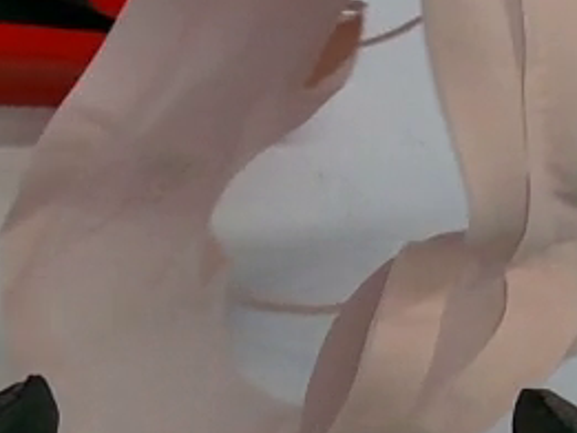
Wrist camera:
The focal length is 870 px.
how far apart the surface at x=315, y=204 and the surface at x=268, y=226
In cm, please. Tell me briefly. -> distance from the surface at x=315, y=204 to the surface at x=268, y=226 is roughly 4.6 centimetres
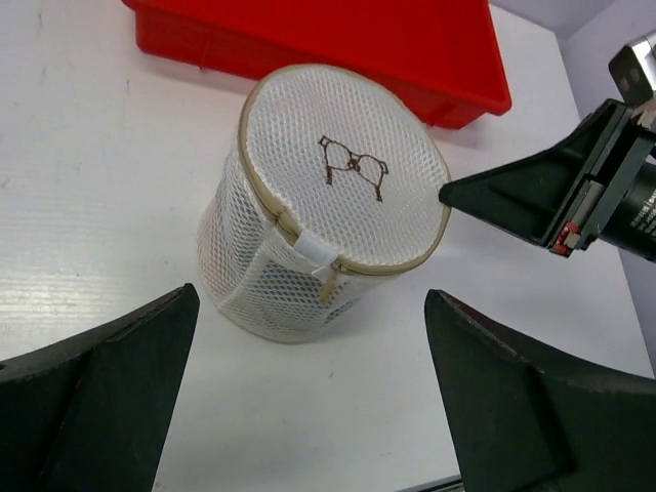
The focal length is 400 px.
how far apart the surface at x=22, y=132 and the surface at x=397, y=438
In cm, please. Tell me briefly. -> distance from the surface at x=22, y=132 to the surface at x=397, y=438 is roughly 42.1 centimetres
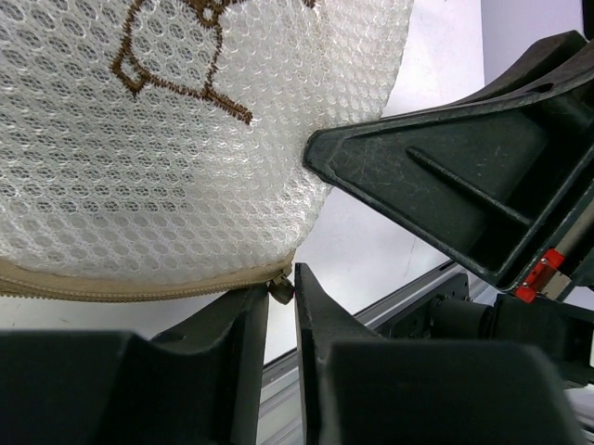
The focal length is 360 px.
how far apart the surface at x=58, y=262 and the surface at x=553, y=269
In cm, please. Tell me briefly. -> distance from the surface at x=58, y=262 to the surface at x=553, y=269 is roughly 14.5 centimetres
